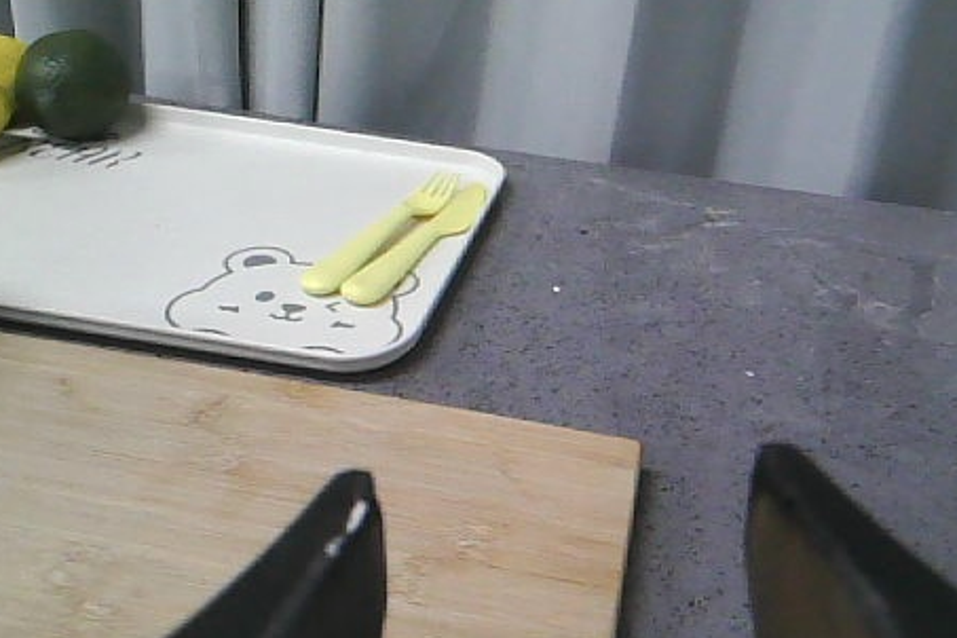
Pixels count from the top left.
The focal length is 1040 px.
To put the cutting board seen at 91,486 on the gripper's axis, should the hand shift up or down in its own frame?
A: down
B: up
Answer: A
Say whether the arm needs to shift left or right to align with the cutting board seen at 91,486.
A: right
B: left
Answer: B
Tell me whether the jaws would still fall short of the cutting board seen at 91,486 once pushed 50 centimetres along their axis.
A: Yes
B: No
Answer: B
